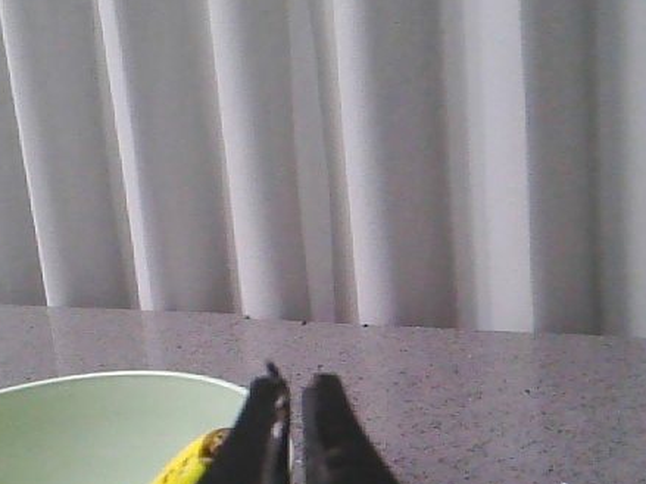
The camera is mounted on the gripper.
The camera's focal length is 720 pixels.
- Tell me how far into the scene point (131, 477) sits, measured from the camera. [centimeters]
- Approximately 34.0 cm.
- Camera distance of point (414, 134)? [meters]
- Approximately 0.677 m.
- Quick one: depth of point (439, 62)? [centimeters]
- Approximately 65.9 cm.
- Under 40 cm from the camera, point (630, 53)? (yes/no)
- No.
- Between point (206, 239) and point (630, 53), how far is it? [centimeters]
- Approximately 44.9 cm.
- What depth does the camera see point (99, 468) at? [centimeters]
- Approximately 34.2 cm.
